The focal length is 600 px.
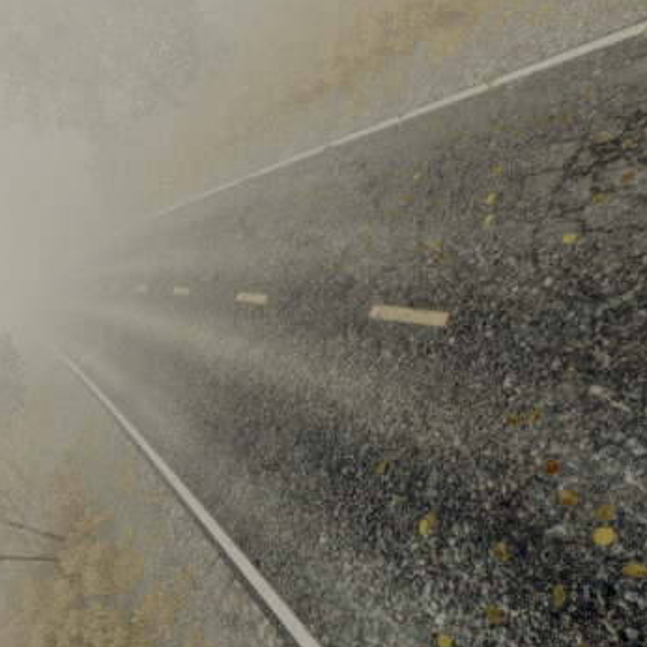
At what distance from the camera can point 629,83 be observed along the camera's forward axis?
6.08 m

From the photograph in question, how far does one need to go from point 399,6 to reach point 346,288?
739cm

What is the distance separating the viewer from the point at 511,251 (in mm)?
6326

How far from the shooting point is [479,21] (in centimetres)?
970

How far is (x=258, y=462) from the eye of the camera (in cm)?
876

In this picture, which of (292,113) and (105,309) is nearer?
(292,113)

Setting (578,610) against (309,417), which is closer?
(578,610)

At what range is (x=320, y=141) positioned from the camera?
13.2 meters

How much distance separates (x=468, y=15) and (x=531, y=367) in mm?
7129

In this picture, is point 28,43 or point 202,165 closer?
point 202,165

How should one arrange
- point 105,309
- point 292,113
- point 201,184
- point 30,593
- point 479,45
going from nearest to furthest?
point 479,45
point 30,593
point 292,113
point 201,184
point 105,309

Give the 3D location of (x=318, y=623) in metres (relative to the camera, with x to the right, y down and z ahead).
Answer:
(-0.07, 3.03, 6.47)

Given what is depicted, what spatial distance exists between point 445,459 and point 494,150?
3.88 m

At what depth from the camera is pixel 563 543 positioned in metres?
4.63

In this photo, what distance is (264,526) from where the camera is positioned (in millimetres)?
8004

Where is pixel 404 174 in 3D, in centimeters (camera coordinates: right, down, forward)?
(121, -227, 892)

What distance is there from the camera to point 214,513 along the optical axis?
30.5 feet

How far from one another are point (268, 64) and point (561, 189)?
16340 millimetres

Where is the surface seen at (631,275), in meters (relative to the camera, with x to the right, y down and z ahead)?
(2.52, -0.42, 5.06)

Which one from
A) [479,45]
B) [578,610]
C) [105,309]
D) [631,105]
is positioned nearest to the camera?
[578,610]

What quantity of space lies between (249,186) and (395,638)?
40.1 feet

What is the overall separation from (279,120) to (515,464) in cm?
1381

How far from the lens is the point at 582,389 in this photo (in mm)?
4987
